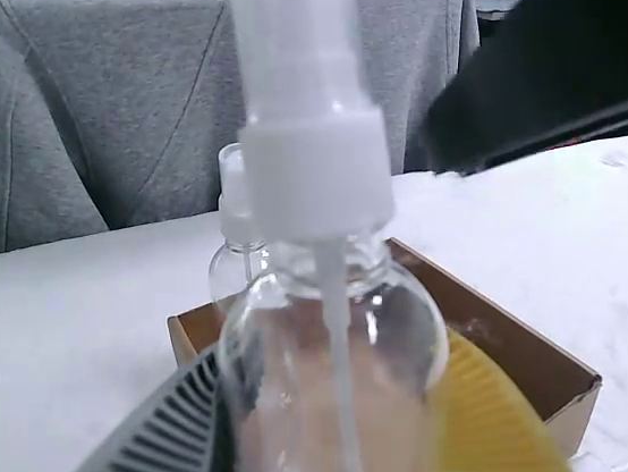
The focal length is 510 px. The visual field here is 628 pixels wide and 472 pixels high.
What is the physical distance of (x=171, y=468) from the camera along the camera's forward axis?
0.113 m

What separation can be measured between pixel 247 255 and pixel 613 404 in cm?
21.6

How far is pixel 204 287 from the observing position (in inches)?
15.38

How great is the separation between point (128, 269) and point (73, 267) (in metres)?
0.047

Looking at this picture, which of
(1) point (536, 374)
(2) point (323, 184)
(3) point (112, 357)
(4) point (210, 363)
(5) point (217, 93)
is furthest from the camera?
(5) point (217, 93)

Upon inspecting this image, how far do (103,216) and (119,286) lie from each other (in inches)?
4.00

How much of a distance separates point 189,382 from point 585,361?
0.261 m

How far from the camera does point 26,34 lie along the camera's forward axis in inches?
14.90

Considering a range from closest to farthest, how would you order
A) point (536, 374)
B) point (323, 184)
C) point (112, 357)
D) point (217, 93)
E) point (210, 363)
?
point (323, 184) < point (210, 363) < point (536, 374) < point (112, 357) < point (217, 93)

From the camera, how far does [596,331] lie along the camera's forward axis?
0.324 metres

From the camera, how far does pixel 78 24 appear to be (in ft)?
1.252

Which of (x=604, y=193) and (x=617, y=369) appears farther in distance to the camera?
(x=604, y=193)

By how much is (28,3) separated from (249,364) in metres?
0.365

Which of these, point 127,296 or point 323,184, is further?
point 127,296

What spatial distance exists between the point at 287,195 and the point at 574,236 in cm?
37.5

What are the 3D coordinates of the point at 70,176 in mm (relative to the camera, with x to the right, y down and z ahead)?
(-203, -50, 431)

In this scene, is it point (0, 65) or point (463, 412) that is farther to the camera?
point (0, 65)

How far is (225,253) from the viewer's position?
26.1 cm

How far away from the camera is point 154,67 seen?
40.5 cm

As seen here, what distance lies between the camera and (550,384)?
0.253 m

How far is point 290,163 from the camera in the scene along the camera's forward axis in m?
0.113

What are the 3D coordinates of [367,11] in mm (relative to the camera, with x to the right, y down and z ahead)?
(45, -187, 428)

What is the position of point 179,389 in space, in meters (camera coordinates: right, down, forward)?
(-0.035, 0.041, 0.136)
